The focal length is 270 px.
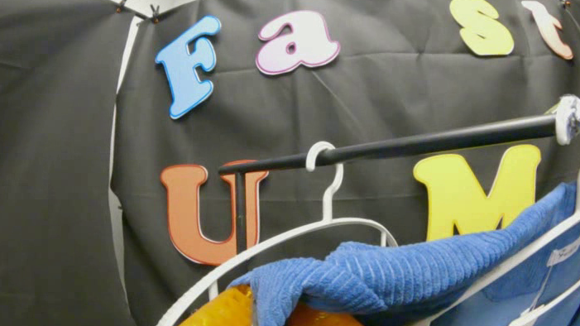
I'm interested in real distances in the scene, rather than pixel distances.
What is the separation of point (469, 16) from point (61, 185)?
1.142 m

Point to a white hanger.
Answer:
(537, 248)

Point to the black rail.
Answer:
[447,141]

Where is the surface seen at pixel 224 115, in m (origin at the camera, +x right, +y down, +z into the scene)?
(-0.153, -0.127, 0.597)

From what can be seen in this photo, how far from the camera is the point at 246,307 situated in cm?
10.2

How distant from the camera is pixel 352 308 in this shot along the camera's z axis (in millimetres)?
97

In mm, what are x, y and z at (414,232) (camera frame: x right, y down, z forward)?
(245, 155, 459)

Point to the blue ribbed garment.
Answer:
(405, 273)

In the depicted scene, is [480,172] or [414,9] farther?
[414,9]

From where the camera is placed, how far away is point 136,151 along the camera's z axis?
62.0 centimetres

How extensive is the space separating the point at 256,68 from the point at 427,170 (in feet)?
1.525

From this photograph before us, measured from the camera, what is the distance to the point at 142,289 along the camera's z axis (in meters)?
0.583

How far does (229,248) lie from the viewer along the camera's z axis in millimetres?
544

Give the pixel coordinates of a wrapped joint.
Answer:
(579,115)

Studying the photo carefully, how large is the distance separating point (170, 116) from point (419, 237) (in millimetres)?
672

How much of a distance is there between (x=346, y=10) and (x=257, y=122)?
1.355 feet

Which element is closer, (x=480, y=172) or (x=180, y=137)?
(x=480, y=172)

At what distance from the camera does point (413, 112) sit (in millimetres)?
497

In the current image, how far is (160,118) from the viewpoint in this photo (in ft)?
2.104

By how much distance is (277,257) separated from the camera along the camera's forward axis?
52.2cm
